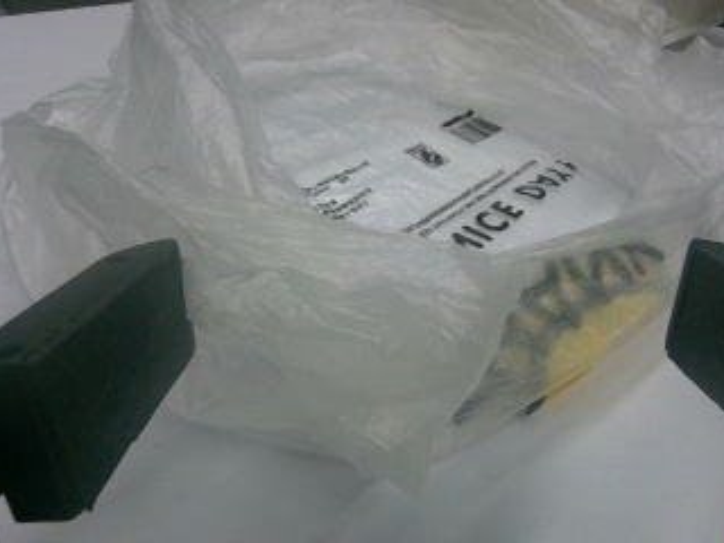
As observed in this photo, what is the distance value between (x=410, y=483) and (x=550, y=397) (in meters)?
0.063

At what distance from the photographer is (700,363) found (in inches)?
3.12

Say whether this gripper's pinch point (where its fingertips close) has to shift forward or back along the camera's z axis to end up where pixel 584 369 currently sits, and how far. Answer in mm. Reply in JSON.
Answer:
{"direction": "forward", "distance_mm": 54}

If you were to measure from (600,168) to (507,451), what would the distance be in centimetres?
19.3

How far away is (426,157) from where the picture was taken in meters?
0.266

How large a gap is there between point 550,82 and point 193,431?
0.881ft

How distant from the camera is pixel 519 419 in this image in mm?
160

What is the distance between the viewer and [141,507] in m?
0.134

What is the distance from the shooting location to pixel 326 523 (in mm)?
134

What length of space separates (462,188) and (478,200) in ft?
0.037

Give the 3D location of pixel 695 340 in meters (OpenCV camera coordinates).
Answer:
(0.057, 0.012, 0.080)

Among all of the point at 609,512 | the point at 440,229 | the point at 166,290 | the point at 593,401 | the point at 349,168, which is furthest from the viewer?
the point at 349,168

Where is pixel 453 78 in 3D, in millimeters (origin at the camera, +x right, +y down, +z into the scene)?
(60, -125, 313)

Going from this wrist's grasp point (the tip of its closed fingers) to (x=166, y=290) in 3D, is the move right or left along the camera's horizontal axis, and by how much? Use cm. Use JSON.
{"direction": "left", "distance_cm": 5.0}

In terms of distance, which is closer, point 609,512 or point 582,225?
point 609,512

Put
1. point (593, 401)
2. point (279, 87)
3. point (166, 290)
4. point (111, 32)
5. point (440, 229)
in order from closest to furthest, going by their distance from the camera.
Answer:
point (166, 290), point (593, 401), point (440, 229), point (279, 87), point (111, 32)

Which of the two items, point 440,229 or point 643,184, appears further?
point 643,184

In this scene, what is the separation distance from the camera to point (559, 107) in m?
0.287

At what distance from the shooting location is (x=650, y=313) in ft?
0.580

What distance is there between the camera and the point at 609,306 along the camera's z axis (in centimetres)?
17.3

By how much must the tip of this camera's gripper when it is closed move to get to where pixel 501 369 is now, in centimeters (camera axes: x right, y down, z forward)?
(2.8, 3.0, 4.9)

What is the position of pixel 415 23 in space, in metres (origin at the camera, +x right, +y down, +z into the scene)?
(0.035, -0.160, 0.314)

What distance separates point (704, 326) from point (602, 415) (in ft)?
0.321

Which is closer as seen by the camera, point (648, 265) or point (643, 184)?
point (648, 265)

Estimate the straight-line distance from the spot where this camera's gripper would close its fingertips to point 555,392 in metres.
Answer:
0.087

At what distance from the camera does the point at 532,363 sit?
0.529ft

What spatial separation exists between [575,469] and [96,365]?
139 mm
